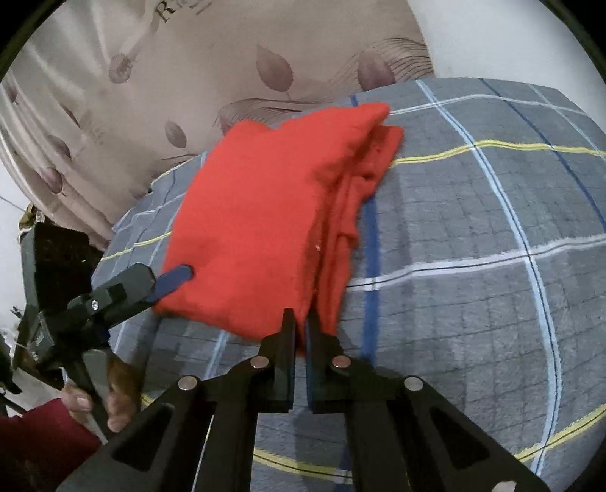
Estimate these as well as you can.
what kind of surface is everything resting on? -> it's a grey plaid cloth with blue, white and yellow stripes.
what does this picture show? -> it shows a folded piece of red fabric on a plaid cover, with a black gripper reaching toward it and a second device held by someone on the left.
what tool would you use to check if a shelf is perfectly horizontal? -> a spirit level
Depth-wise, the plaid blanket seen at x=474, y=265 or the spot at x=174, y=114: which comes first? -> the plaid blanket seen at x=474, y=265
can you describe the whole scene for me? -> a folded red cloth is standing on a grey plaid cover, with the dark jaws of a gripper right in front of it. on the left, a hand is holding another black device that reaches toward the cloth. behind it all there's a beige fabric with a leaf pattern and a pale wall.
